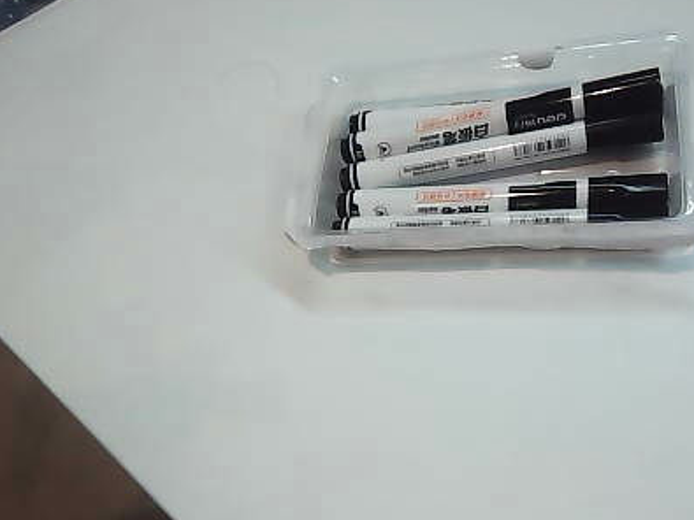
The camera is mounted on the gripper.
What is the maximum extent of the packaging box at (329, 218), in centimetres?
Estimated 17.4 centimetres.
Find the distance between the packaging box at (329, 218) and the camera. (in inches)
The packaging box at (329, 218) sits about 14.6 inches away.
